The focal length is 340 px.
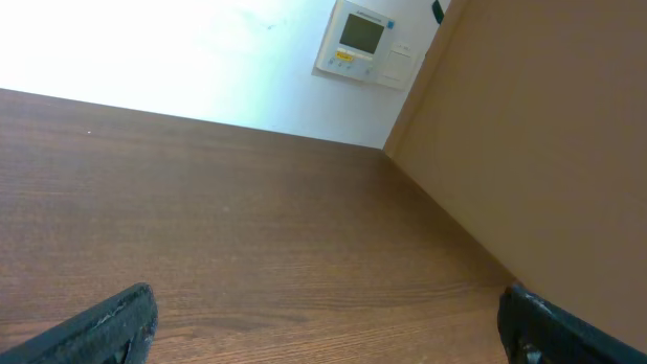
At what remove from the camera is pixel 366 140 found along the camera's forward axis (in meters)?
0.789

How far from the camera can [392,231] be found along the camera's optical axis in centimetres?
50.8

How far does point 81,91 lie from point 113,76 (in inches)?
2.03

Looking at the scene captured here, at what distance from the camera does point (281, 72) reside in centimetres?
61.5

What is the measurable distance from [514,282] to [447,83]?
391mm

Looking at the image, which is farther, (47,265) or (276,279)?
(276,279)

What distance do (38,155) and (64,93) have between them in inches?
6.82

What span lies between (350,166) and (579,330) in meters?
0.597

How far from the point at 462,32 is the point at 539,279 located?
18.39 inches

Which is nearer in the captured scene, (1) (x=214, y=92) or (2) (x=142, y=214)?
(2) (x=142, y=214)

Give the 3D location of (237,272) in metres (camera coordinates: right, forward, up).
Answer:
(-0.084, 0.333, -0.089)

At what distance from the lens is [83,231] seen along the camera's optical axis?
1.014 ft

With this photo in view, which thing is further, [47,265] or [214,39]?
[214,39]

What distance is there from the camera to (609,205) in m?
0.432

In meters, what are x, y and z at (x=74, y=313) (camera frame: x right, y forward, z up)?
(-0.181, 0.245, -0.096)

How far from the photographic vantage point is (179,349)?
25.0 cm

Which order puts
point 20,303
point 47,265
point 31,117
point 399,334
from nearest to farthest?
point 20,303 → point 47,265 → point 399,334 → point 31,117

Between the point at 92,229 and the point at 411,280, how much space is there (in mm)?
350

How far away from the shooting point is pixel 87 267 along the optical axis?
28.1cm

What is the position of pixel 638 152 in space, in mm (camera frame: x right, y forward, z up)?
(387, 413, 37)

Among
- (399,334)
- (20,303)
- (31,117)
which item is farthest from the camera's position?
(31,117)

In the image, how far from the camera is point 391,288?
39.5 centimetres

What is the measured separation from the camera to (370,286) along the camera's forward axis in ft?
1.265
